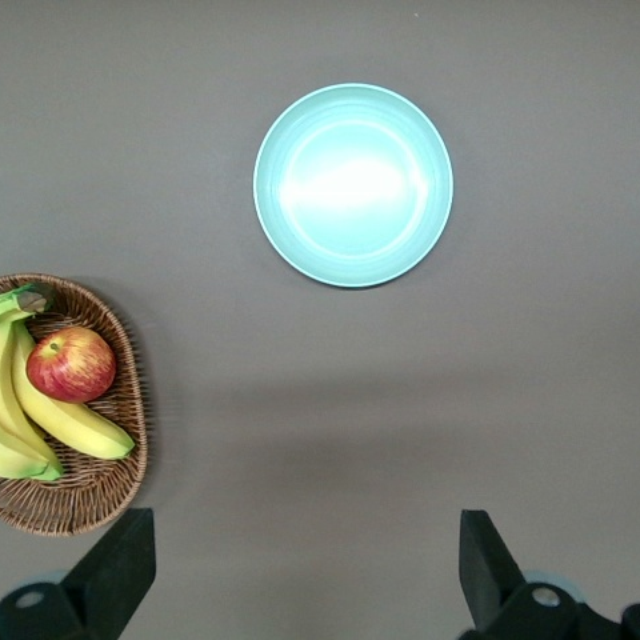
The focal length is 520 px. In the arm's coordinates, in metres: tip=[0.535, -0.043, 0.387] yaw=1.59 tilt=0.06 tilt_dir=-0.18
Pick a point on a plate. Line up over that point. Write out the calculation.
Plate: at (354, 172)
Spot straight below the gripper: (336, 331)
Gap right in the picture ≈ 0.021 m
Gap up in the picture ≈ 0.164 m
Picture right, in the arm's axes = (cos(yaw), sin(yaw)) = (cos(1.59), sin(1.59)) = (-0.019, 1.000)
Picture up, in the arm's axes = (-sin(yaw), cos(yaw)) = (-1.000, -0.019)
Move = gap right × picture right + gap up × picture up = 0.021 × (-0.019, 1.000) + 0.164 × (-1.000, -0.019) = (-0.164, 0.018) m
Goal = tip + move = (0.535, -0.043) + (-0.164, 0.018) = (0.371, -0.025) m
Length of the move = √((-0.164)² + 0.018²) = 0.165 m
Lined up before the move (within 0.02 m)? 0.165 ≥ 0.02, so no
